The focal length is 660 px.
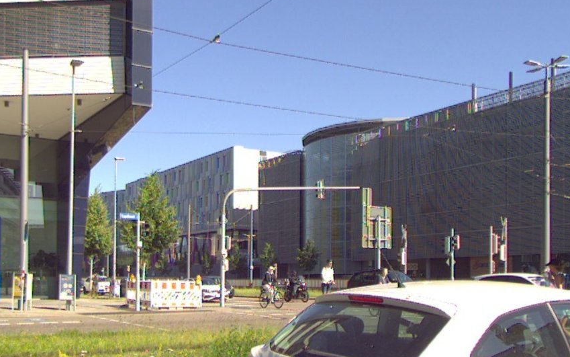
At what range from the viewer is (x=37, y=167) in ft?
114

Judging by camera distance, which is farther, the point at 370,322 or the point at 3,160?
the point at 3,160

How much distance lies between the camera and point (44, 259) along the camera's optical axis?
33.9 m

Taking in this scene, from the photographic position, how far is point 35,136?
34.7m

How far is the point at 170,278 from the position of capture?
2504 centimetres

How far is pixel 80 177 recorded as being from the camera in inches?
1278

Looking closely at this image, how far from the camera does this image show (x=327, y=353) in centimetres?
347

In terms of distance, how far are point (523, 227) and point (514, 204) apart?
2.91m

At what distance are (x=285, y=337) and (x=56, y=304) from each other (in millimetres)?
21102

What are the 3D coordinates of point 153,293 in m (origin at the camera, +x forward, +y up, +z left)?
(26.82, -4.56, 5.48)

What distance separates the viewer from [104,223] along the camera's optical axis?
151 feet

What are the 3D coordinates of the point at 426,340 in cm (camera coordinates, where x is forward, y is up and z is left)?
(336, -78, -71)

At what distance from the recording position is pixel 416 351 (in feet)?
10.9

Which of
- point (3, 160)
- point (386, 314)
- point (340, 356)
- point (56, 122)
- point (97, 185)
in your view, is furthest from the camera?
point (97, 185)

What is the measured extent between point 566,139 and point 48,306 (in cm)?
6709

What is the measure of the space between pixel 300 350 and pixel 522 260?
8107 cm

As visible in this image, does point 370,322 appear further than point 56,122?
No

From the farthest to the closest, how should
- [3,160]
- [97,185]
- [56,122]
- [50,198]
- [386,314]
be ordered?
[97,185]
[3,160]
[50,198]
[56,122]
[386,314]

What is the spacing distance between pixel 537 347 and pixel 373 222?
1326 inches

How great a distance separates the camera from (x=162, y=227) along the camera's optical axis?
37.0 metres

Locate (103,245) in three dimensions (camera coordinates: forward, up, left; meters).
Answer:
(45.64, -4.47, 12.81)

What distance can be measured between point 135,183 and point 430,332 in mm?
35928

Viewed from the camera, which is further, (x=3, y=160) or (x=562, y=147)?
(x=562, y=147)
